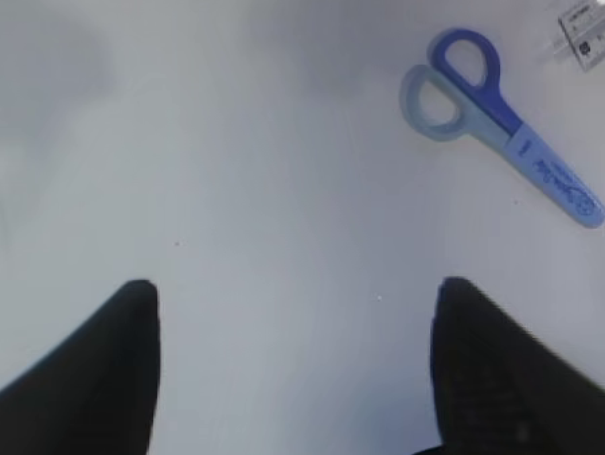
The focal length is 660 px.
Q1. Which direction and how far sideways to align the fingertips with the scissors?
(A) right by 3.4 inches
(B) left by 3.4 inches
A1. (A) right by 3.4 inches

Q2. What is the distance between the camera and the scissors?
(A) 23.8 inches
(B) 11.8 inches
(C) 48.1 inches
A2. (B) 11.8 inches

